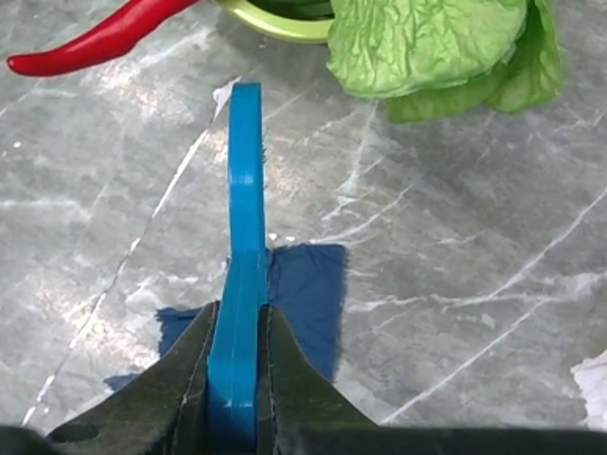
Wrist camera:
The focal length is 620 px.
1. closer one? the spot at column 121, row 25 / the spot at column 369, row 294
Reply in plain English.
The spot at column 121, row 25, by the look of it.
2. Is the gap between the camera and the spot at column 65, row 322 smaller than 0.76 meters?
Yes.
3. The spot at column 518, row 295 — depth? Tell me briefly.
0.36 meters.
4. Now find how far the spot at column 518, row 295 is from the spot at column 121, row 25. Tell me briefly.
Around 0.25 meters.
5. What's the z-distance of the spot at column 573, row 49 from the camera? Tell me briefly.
0.36 meters from the camera.
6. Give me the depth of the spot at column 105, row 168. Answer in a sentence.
The spot at column 105, row 168 sits about 0.38 meters away.
